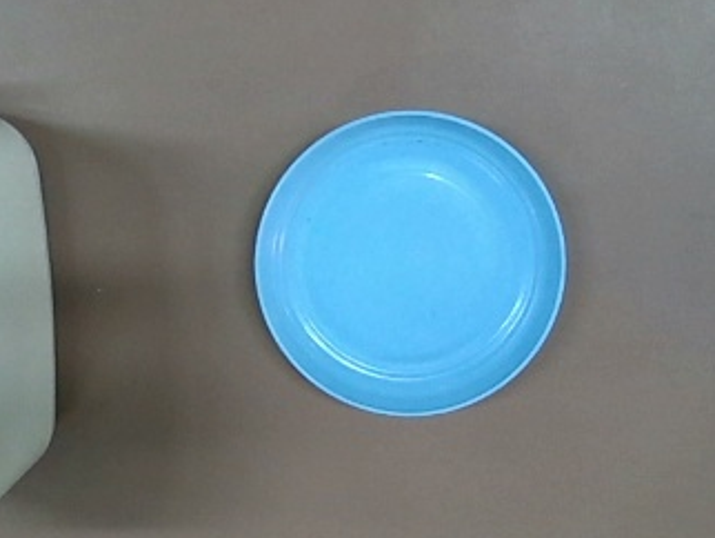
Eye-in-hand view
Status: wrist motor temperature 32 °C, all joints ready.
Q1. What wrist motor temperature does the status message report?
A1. 32 °C

Q2. Tell me the distance between the camera and the blue plate @ x=409, y=263.
A2. 56.9 centimetres

Q3. Measure the spot at x=154, y=118 to the spot at x=145, y=207, straight line.
A3. 6.0 centimetres

Q4. Could you tell me how far apart the blue plate @ x=409, y=263 and the spot at x=527, y=492 really are?
A4. 18.2 centimetres

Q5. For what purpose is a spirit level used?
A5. A spirit level is used to check whether a surface is truly horizontal or vertical.

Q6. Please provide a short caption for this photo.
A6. An empty blue plate lies on a brown surface, with a pale object partly visible at the left edge.

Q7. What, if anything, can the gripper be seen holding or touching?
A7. Nothing visible

Q8. distance camera the spot at x=176, y=212
A8. 57.4 centimetres

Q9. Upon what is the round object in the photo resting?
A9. A plain brown surface

